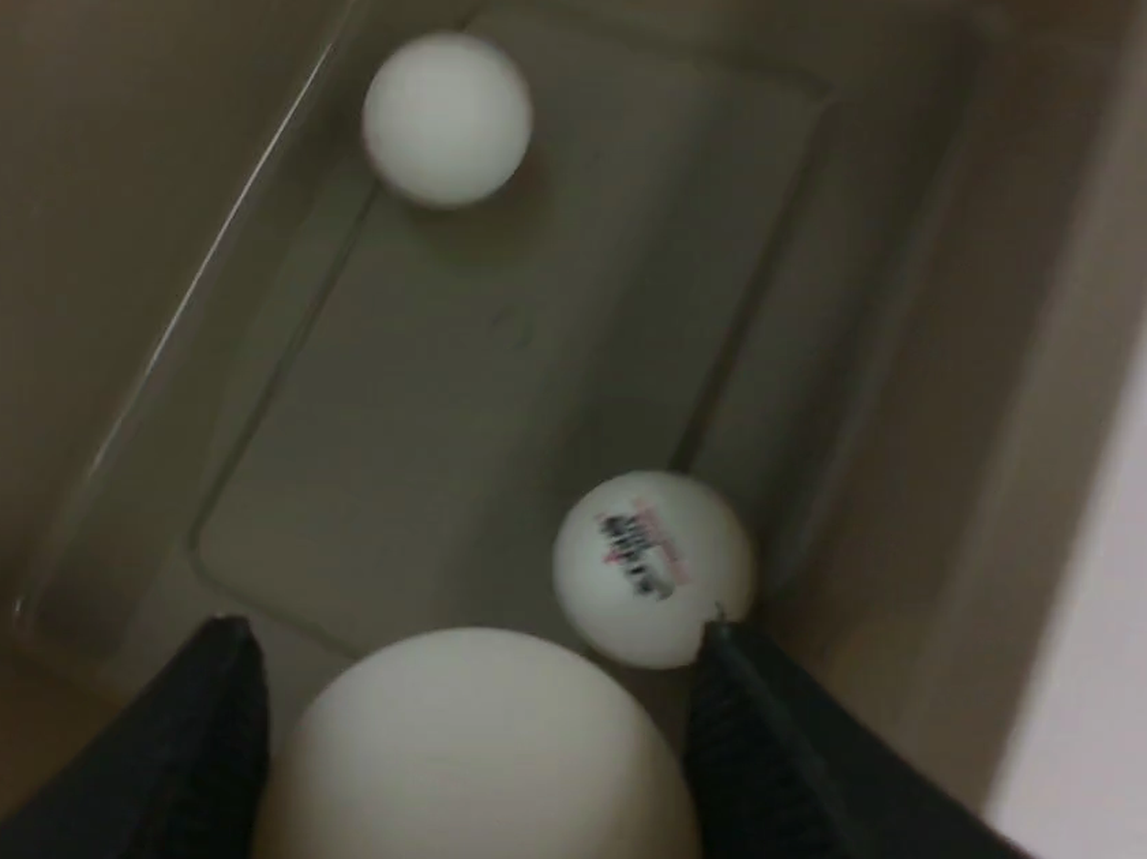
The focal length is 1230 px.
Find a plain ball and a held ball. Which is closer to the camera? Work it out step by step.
Plain ball: at (446, 117), depth: about 29.3 cm
Held ball: at (478, 761), depth: about 11.0 cm
Depths: 11.0 < 29.3
Answer: held ball
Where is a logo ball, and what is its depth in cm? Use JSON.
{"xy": [652, 567], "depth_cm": 26.0}
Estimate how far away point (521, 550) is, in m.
0.308
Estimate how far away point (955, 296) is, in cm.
27.3
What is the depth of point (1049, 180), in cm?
24.0
